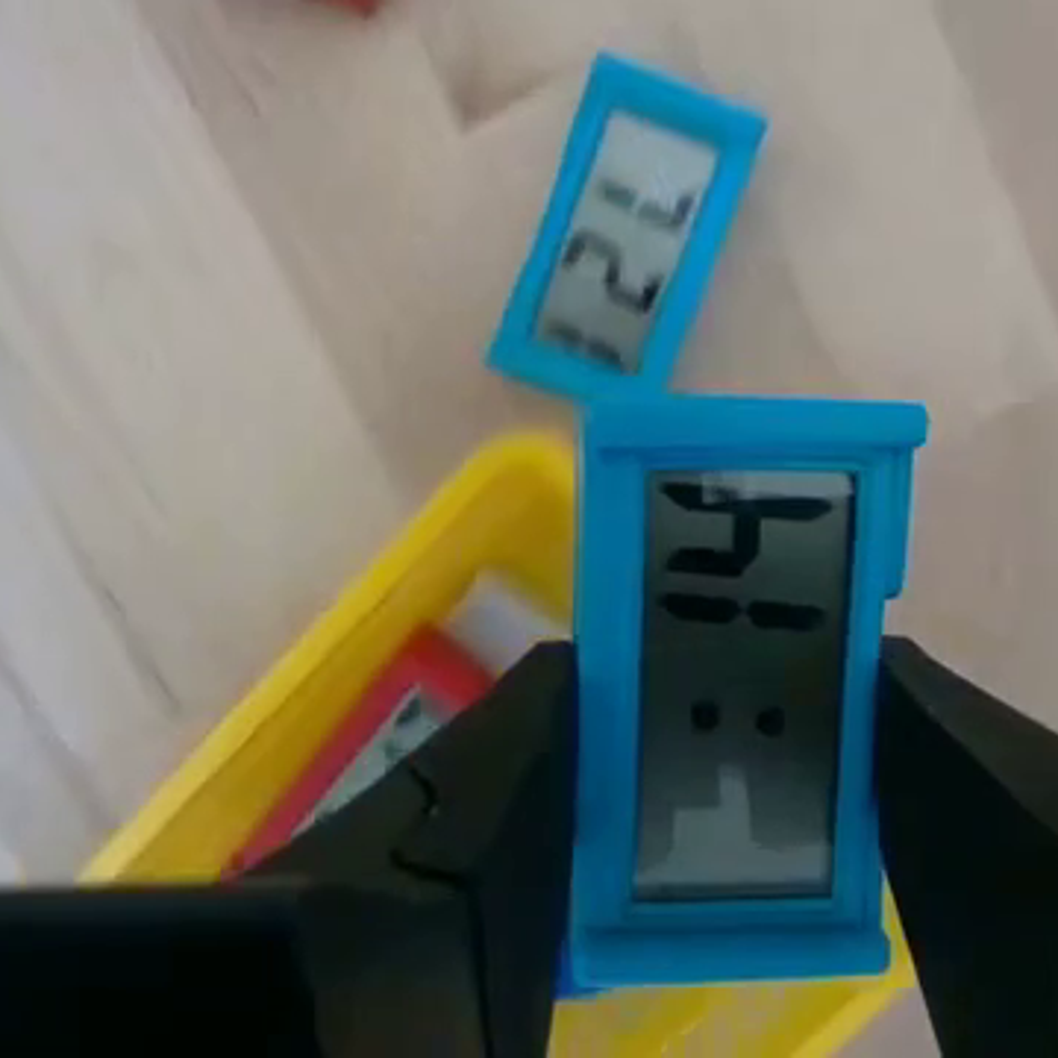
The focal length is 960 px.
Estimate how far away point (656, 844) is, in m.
0.097
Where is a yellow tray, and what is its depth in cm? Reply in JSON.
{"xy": [221, 797], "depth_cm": 16.3}
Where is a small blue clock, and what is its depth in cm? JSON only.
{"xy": [659, 145], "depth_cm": 18.1}
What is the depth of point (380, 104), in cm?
19.0
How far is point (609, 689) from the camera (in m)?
0.094
